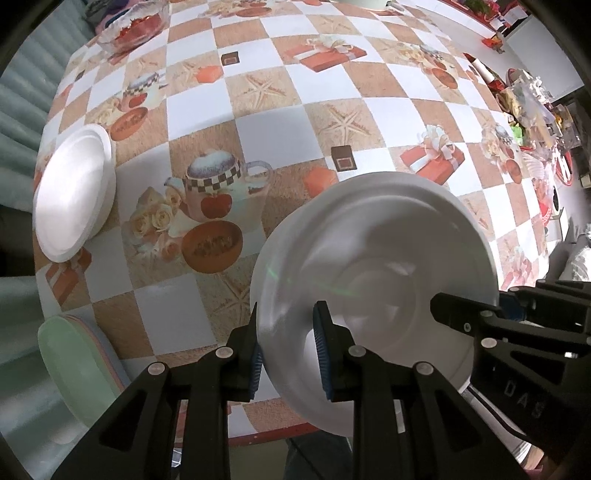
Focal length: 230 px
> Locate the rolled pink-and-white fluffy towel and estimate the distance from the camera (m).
no rolled pink-and-white fluffy towel in view
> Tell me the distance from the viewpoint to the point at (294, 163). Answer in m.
0.181
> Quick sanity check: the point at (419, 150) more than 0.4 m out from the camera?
no
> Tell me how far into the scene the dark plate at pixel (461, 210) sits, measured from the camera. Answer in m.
no dark plate visible
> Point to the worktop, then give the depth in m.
(296, 111), 0.182 m
